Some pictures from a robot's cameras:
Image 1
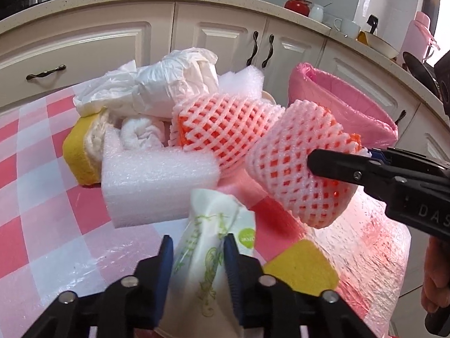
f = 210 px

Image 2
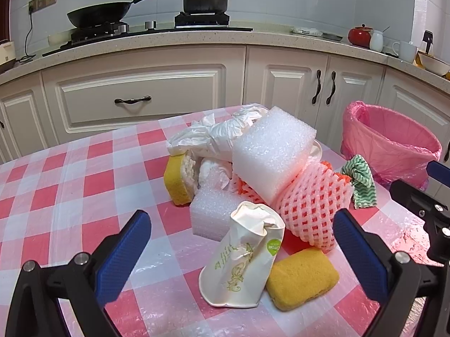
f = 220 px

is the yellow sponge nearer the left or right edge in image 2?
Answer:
Right.
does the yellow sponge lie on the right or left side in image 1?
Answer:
Left.
